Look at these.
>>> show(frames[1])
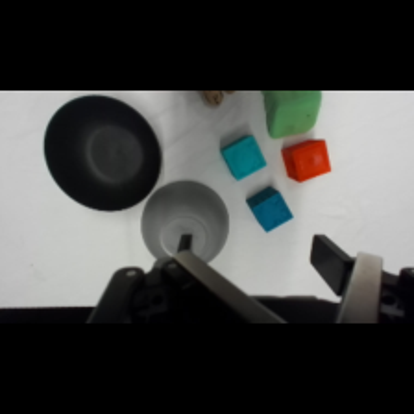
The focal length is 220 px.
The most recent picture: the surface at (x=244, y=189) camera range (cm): 43.6
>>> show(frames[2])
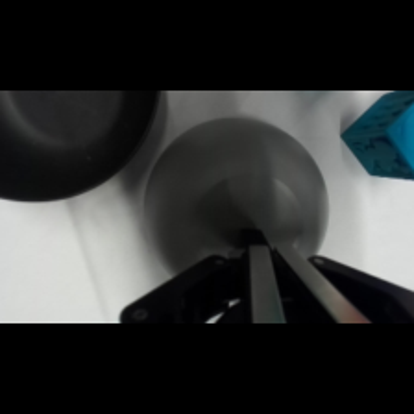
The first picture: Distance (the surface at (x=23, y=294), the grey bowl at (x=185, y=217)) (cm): 39.6
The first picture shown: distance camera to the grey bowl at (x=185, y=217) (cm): 38.6
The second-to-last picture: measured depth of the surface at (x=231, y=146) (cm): 36.7
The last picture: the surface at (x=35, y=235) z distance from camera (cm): 21.4
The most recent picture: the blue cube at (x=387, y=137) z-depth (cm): 17.6
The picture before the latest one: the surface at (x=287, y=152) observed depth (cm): 39.6
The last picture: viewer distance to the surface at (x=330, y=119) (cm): 21.4
